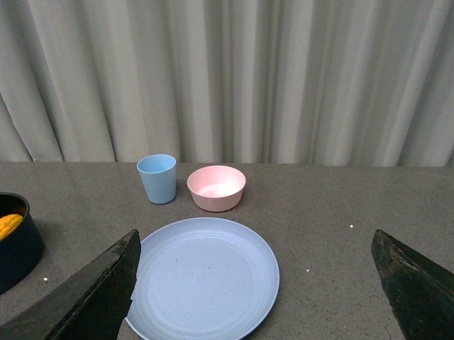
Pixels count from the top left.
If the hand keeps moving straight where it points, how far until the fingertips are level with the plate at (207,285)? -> 193 millimeters
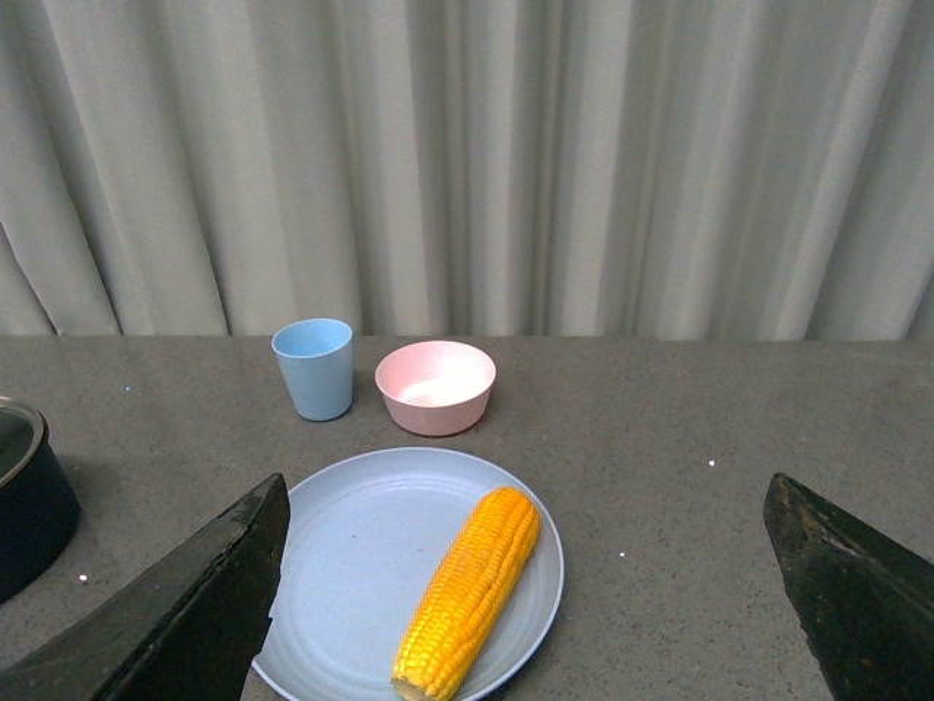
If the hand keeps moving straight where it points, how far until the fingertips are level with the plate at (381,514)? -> 265 millimeters
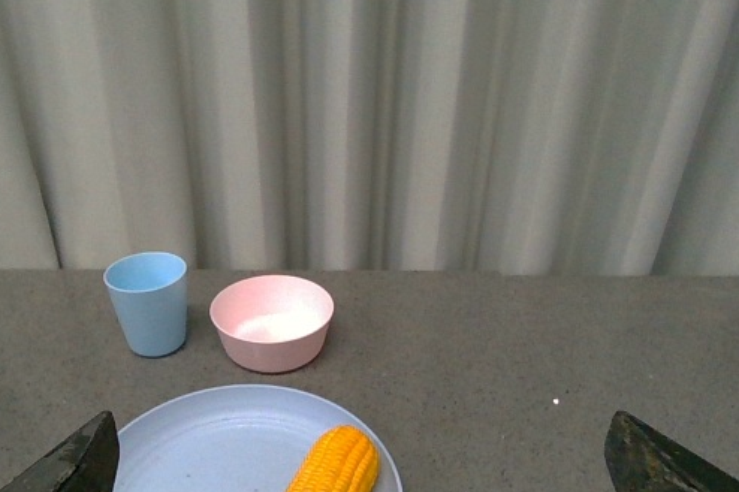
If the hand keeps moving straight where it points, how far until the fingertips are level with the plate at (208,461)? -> 258 millimeters
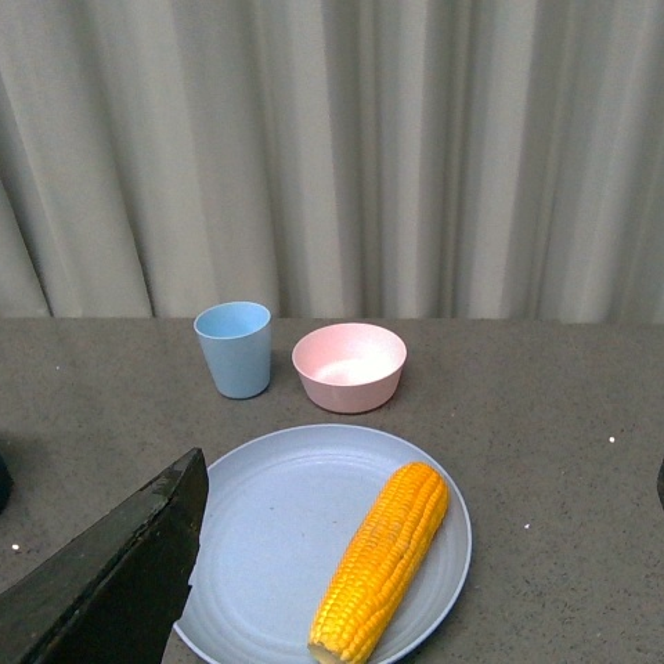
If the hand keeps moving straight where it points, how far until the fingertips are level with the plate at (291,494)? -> 258 millimeters
